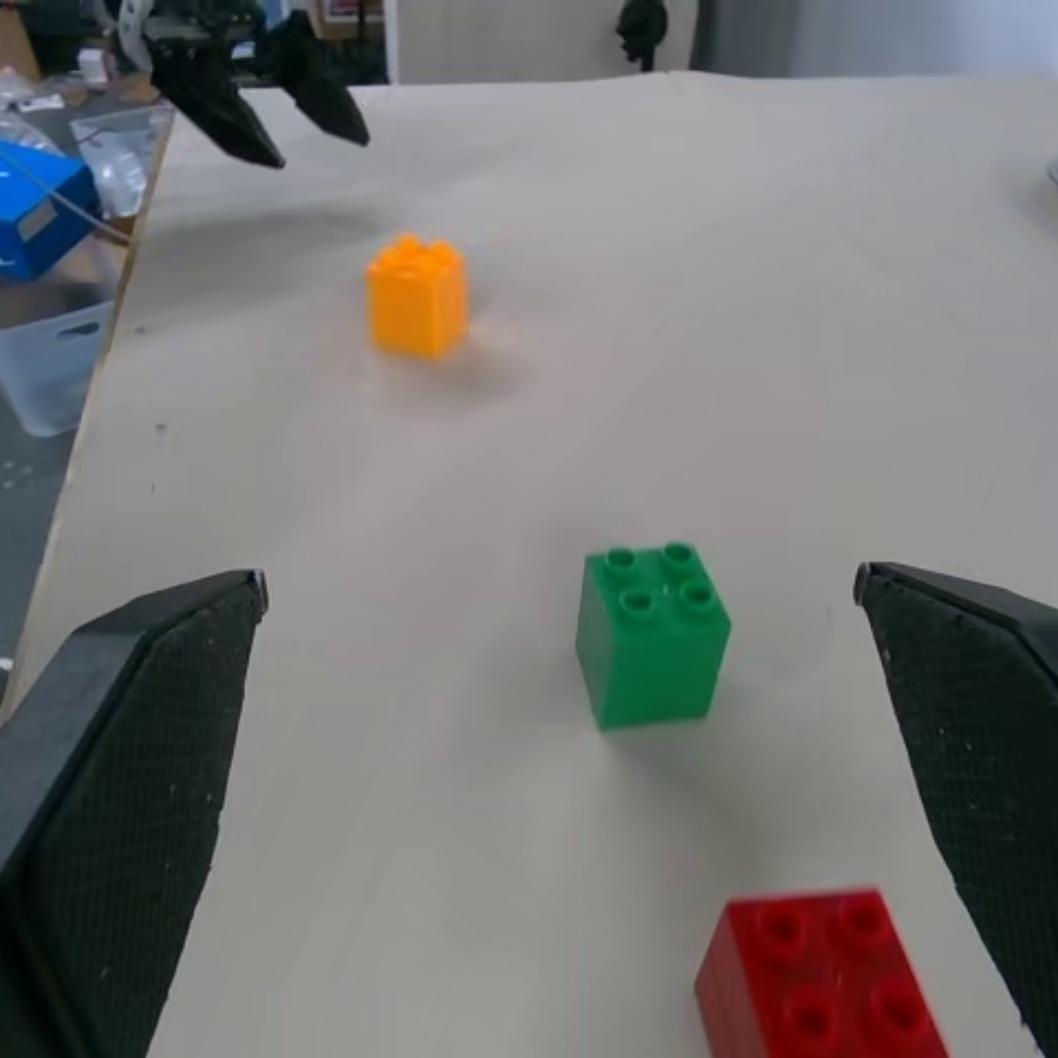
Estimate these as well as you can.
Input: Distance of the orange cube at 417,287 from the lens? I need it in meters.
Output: Roughly 0.348 meters.
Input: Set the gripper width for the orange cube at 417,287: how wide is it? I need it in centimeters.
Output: Looks like 3.9 centimeters.
